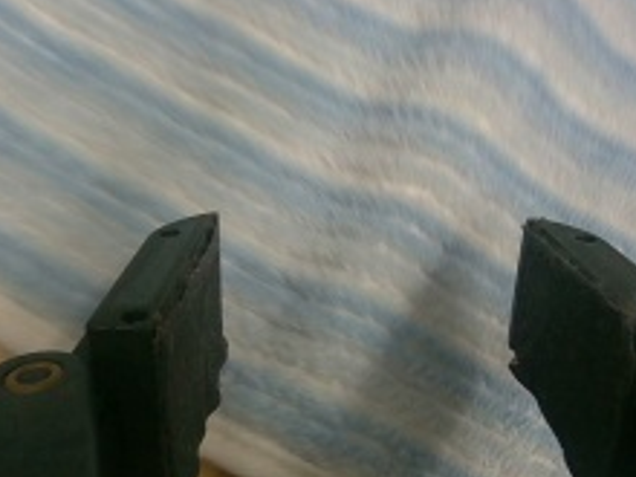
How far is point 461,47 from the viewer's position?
0.135 meters

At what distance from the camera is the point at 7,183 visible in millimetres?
120

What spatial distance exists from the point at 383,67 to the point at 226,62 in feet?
0.107

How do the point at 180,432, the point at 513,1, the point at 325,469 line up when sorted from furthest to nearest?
the point at 513,1, the point at 325,469, the point at 180,432

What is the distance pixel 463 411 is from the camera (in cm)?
12.2

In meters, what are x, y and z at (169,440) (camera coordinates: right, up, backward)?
(-0.017, -0.024, -0.072)

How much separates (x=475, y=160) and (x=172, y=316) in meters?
0.080

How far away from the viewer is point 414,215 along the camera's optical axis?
12.7cm

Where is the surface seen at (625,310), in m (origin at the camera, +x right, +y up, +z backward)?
(0.036, -0.009, -0.074)

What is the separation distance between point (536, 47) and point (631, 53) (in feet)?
0.074

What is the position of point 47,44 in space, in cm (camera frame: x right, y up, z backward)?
(-5.5, 3.9, -12.7)

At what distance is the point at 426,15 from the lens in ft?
0.449

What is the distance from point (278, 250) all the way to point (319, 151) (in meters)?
0.022

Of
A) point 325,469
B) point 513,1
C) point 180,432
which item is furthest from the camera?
point 513,1

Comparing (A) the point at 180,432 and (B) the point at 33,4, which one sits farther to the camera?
(B) the point at 33,4

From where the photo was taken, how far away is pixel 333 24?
134mm

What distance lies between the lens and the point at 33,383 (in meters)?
0.069

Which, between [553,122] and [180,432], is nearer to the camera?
[180,432]

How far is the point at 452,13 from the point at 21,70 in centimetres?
9.1

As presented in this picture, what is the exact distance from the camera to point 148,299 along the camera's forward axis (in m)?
0.075

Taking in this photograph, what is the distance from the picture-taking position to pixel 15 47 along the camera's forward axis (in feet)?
0.412
